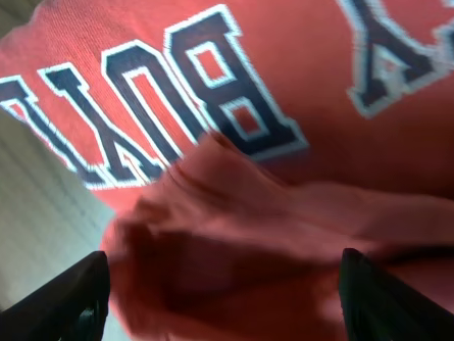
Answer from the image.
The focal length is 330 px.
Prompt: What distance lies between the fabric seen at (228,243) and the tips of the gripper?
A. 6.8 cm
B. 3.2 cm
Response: B

